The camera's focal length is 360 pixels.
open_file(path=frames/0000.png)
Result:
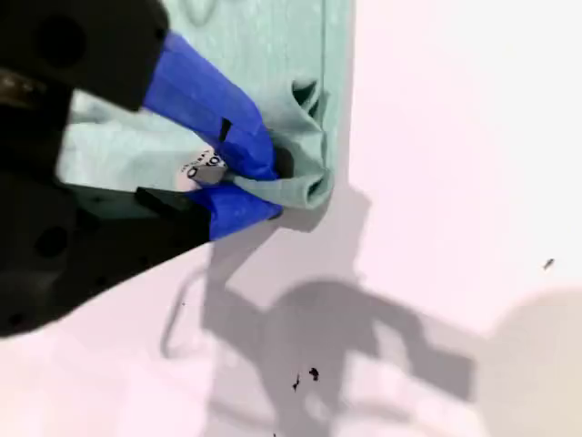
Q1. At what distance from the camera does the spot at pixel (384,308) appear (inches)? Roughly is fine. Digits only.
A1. 3

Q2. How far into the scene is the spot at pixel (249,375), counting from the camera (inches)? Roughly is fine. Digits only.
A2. 4

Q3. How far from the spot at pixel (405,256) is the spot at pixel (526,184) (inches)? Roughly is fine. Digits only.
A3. 1

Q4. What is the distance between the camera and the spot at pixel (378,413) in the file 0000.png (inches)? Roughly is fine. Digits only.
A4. 3

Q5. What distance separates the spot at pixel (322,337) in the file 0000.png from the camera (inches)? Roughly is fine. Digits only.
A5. 4

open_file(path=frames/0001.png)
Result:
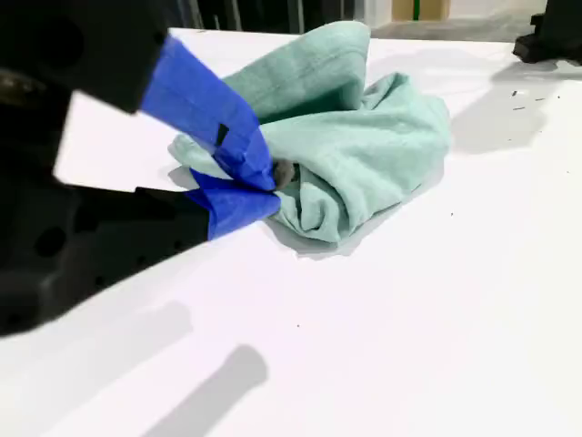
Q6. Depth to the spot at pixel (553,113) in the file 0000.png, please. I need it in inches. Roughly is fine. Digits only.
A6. 3

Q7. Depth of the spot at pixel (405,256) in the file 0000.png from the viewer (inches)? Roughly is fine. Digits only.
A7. 3

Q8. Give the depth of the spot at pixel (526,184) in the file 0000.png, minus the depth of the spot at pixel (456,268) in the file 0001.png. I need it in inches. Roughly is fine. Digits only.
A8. -3

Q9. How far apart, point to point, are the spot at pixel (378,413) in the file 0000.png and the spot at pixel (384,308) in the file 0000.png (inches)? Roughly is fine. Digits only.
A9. 1

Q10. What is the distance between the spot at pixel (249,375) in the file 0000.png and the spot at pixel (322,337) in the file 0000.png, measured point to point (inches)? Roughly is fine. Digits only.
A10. 1

